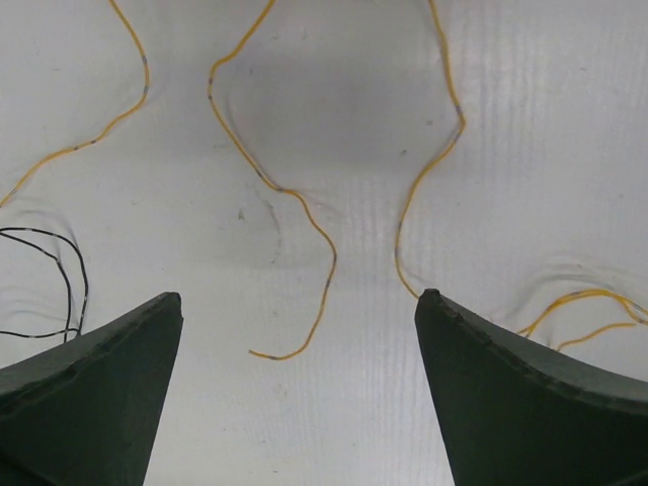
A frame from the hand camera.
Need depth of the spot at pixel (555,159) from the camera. 20.0 centimetres.
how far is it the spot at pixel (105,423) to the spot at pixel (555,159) 20.1 centimetres.
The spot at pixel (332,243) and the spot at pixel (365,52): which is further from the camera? The spot at pixel (332,243).
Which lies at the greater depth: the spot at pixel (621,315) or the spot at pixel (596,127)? The spot at pixel (621,315).
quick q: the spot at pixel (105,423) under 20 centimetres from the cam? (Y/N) Y.
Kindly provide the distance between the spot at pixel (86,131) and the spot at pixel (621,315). 28.8 centimetres.
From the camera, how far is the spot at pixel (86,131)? 21.3 centimetres.
